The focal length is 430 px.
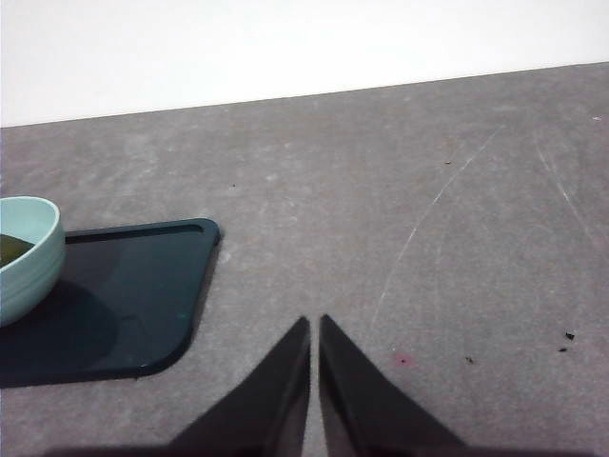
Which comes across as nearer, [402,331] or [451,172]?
[402,331]

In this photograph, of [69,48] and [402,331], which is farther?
[69,48]

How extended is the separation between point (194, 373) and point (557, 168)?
0.370 m

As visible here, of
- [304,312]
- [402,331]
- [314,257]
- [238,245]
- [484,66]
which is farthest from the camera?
[484,66]

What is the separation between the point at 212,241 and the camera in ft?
1.167

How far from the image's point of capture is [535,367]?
235mm

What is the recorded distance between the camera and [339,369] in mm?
90

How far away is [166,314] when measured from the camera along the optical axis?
0.964ft

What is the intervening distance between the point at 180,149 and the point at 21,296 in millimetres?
302

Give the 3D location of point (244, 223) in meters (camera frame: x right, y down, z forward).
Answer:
(-0.061, -0.004, 0.386)

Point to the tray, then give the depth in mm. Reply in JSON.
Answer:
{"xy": [133, 295], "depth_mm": 314}

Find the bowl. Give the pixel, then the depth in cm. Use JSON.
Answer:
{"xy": [28, 262], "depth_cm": 27.2}

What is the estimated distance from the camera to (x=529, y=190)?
38.2 cm

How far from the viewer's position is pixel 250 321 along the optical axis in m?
0.285

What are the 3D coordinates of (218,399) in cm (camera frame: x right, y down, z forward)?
(-5.2, 9.6, 23.9)

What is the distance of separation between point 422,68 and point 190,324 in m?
0.543

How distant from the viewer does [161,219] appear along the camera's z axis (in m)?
0.405

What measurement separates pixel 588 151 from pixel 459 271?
239 mm

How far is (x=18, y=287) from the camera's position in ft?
0.893
